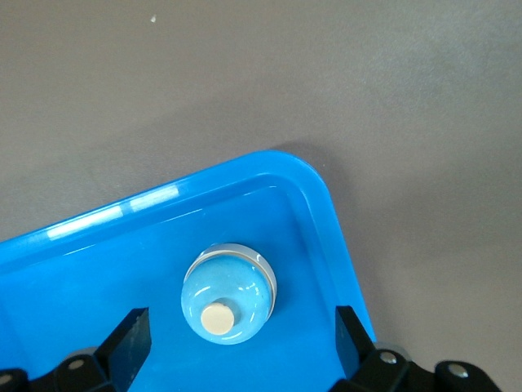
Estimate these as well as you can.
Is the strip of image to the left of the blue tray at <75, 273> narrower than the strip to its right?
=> Yes.
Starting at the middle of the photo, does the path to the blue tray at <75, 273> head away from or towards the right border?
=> Away from.
